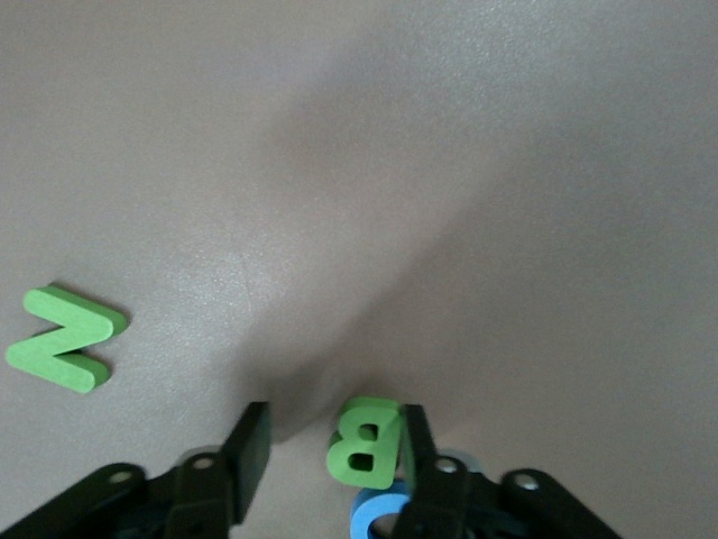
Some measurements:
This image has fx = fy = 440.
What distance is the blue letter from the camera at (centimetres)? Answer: about 15.8 centimeters
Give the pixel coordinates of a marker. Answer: no marker in this image
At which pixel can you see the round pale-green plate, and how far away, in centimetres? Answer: not found
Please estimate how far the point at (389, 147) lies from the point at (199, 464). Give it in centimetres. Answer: about 11.2 centimeters
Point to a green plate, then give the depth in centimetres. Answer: not visible
